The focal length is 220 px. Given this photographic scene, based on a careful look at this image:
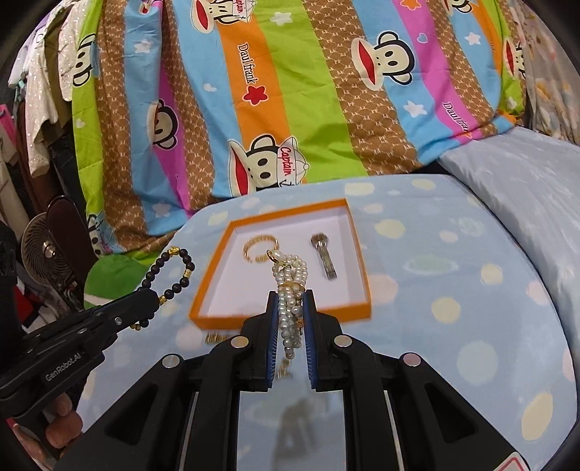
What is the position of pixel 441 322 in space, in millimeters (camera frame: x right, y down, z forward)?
(152, 80, 181)

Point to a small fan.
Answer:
(39, 239)

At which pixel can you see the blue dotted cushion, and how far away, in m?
(453,290), 0.202 m

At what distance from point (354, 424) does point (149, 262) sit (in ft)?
2.37

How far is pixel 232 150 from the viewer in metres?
0.56

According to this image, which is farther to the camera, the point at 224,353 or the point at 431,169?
the point at 431,169

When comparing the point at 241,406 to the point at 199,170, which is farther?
the point at 199,170

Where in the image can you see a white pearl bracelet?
(290, 286)

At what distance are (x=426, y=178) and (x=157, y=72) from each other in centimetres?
81.6

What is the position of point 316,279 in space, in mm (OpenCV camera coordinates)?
(31, 44, 278)

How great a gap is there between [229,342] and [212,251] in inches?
13.39

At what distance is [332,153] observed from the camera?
21.14 inches

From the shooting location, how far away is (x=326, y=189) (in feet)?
1.51

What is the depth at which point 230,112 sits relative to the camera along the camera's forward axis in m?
0.52

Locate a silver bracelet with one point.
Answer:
[324, 261]

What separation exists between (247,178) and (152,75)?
48.3 cm

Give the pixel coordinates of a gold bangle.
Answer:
(259, 247)

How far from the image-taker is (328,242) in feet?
1.07

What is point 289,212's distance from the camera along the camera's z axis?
1.261 feet

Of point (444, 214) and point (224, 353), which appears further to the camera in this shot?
point (444, 214)

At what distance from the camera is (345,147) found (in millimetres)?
521

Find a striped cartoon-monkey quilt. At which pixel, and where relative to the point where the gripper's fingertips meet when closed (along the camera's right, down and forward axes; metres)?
(290, 90), offset (-0.004, -0.456, 0.382)

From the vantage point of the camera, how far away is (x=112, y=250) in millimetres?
524
